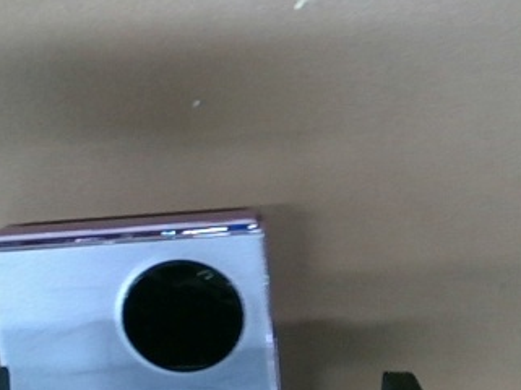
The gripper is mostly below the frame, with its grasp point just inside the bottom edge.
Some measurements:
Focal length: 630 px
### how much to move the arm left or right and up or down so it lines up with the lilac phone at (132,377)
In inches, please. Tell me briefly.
Translate 0.7 inches to the left and 0.1 inches up.

